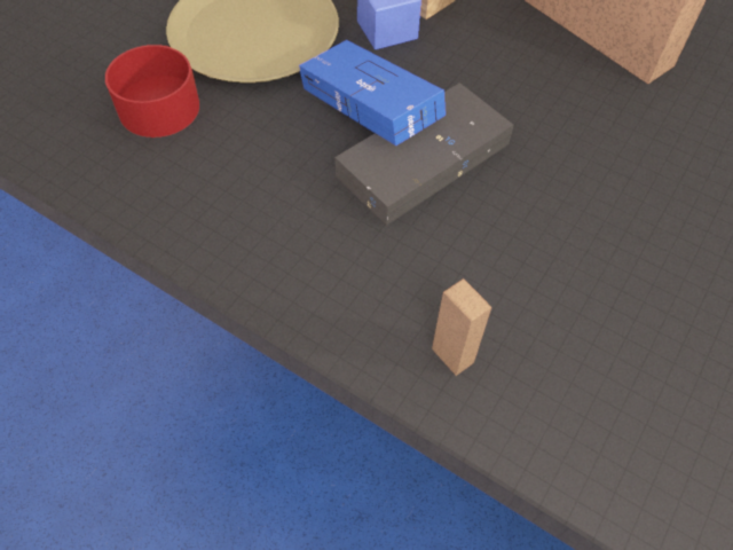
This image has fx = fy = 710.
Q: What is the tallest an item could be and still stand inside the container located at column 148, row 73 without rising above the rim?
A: 2.9 cm
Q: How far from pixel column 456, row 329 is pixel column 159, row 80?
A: 33.0 cm
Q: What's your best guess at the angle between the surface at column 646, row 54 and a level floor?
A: 90°
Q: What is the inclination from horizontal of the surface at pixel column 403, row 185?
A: 0°
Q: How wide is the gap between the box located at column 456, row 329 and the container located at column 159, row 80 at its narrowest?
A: 26.3 cm
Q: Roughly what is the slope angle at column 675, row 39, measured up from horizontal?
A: 89°
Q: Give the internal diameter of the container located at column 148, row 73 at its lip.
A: 6.0 cm
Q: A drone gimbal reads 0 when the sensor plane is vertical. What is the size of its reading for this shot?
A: 57°
